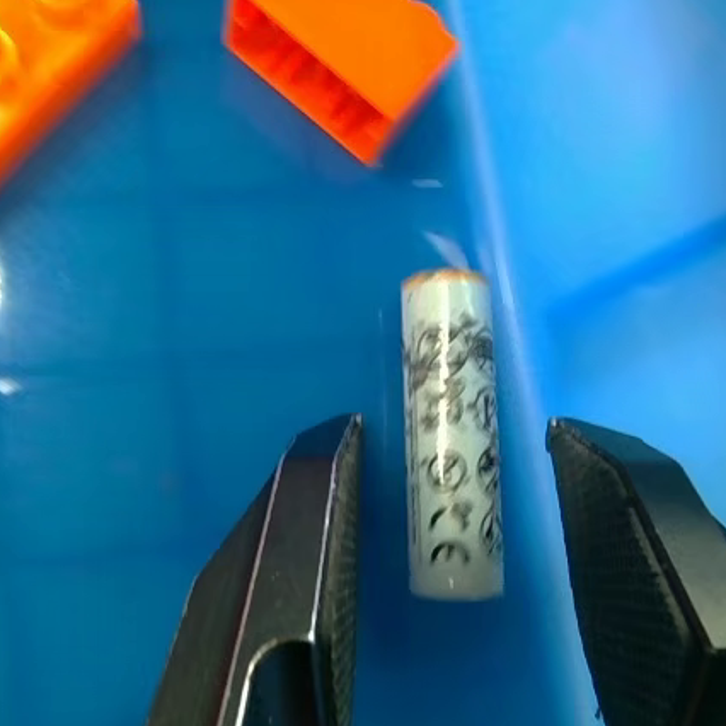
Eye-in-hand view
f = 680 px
Measured end to end, the battery is approximately 4.7 centimetres.
Edge to edge, the battery spans 1.3 centimetres.
The distance between the lens and the battery is 9.5 centimetres.
